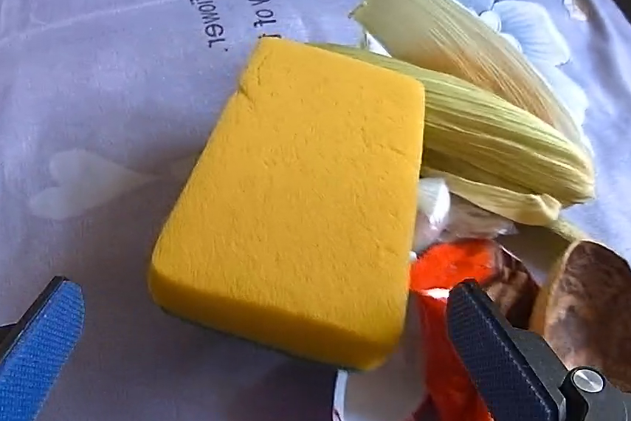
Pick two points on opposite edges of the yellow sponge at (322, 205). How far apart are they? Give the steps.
True size ≈ 6.9 cm
Edge pixels: (195, 165), (411, 234)
Size in the image = sqrt((411 - 195)^2 + (234 - 165)^2) = 227 px
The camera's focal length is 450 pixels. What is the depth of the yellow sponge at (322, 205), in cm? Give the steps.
Distance from the camera = focal length * true size / size in the image = 450 * 6.9 / 227 = 13.7 cm
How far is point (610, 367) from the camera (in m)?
0.163
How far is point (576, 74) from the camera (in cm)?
26.8
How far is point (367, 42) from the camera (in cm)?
23.7
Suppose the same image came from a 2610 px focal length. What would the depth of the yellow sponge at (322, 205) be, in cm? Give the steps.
Distance from the camera = focal length * true size / size in the image = 2610 * 6.9 / 227 = 79.3 cm
